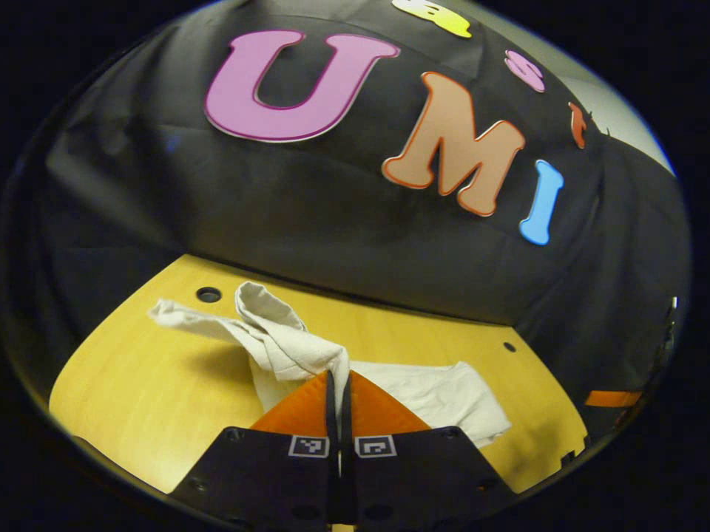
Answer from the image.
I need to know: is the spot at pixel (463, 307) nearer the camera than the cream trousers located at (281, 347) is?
no

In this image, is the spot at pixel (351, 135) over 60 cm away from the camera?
no

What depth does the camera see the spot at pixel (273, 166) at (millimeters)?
I'd say 364 mm.

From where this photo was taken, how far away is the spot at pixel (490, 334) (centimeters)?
61.3 cm, roughly.

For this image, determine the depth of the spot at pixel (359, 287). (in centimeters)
The spot at pixel (359, 287) sits about 52.6 cm away.

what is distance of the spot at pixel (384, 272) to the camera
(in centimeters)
Looks like 51.0 cm.

